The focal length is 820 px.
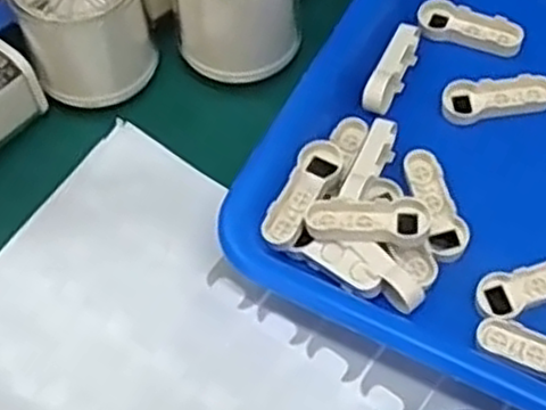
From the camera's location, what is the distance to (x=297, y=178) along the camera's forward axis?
1.134 ft

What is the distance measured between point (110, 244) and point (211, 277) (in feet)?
0.161

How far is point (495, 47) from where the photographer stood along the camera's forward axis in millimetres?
382

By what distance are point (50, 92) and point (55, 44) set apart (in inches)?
1.11

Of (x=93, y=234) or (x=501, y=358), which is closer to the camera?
(x=501, y=358)

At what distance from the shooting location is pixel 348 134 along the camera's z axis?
0.368m

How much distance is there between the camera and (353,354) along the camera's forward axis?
32.7cm

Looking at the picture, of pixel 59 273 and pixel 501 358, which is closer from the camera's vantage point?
pixel 501 358

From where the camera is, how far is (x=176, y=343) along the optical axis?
340 mm

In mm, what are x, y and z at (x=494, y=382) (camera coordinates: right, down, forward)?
(86, 69, 314)

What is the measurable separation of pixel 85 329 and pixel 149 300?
2.8cm

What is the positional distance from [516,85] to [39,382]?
0.794 ft

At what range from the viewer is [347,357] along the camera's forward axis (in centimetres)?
32.7

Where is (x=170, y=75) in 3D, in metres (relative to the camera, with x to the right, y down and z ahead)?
(-0.049, -0.062, 0.401)

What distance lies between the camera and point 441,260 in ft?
1.096

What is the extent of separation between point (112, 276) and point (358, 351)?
111 mm

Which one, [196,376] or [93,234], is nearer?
[196,376]

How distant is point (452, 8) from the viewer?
39.1 centimetres

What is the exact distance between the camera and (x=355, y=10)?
378 millimetres

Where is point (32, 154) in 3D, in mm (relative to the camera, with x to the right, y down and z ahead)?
(-110, -23, 387)

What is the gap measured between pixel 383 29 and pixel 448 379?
6.51 inches
